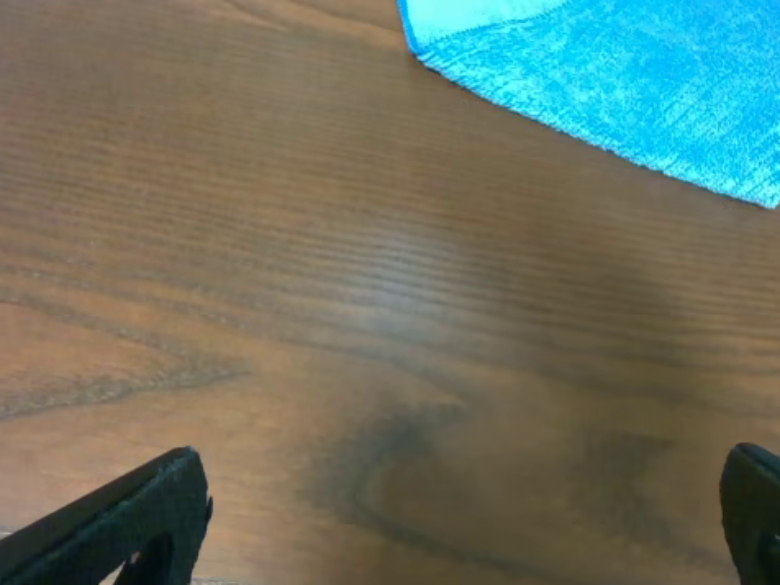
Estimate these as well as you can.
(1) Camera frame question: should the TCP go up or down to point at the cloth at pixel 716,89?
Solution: up
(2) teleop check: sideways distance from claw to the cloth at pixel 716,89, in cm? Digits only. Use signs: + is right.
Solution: 12.8
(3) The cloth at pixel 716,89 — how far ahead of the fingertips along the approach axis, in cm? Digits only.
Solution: 21.0
